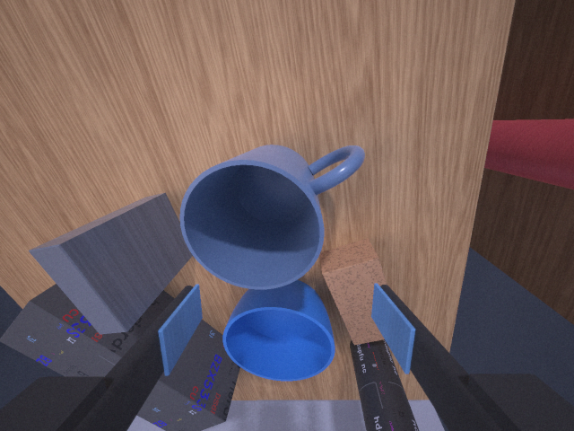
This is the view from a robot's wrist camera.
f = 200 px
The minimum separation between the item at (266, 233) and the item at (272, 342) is 0.07 metres.
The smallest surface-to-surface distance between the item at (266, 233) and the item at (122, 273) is 0.08 metres.
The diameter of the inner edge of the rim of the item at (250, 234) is 0.09 metres.
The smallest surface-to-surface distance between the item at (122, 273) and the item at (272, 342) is 0.08 metres.
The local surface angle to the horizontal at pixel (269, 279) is 89 deg.
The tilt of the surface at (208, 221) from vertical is 1 deg.
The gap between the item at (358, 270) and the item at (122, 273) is 0.16 metres.
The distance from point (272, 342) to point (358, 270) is 0.19 metres.
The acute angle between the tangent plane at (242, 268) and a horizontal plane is 89 deg.
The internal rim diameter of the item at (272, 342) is 0.12 metres.
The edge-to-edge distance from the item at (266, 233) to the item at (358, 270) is 0.05 metres.
